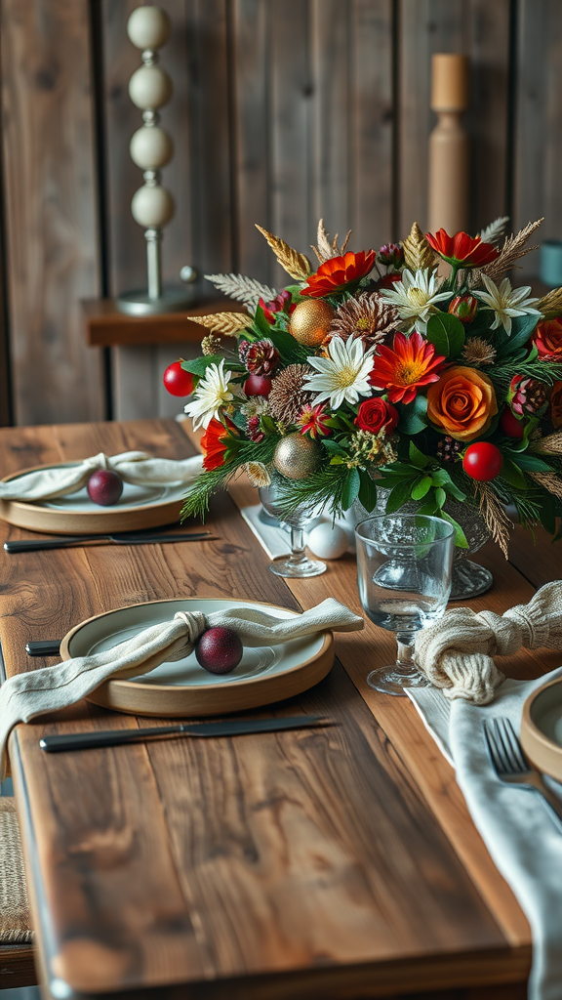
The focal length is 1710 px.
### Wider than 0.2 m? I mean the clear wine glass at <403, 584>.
no

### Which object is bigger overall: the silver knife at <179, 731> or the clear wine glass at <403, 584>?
silver knife

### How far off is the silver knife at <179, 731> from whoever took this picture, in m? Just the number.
1.33

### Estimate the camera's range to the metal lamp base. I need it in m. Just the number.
2.85

